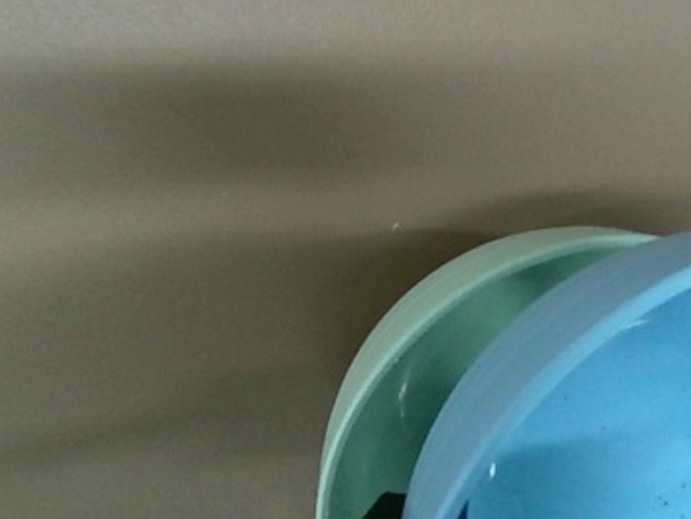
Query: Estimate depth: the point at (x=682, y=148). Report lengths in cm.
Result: 23.0
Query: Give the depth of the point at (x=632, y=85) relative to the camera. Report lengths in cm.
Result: 21.9
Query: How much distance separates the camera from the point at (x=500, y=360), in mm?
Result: 130
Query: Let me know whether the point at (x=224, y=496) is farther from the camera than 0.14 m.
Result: Yep.
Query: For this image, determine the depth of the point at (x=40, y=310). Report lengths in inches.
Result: 8.3
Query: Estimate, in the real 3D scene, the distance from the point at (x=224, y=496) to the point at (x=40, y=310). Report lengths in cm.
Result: 7.8
